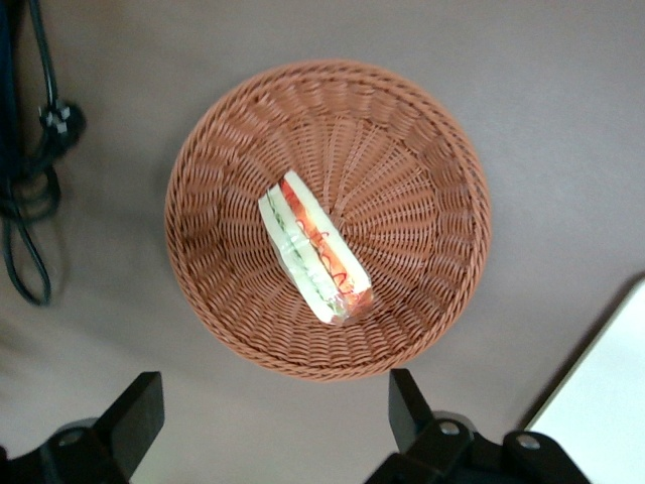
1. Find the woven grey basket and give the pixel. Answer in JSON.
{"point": null}
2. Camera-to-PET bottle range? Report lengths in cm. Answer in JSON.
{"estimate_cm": null}
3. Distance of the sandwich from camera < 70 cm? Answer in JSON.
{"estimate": true}
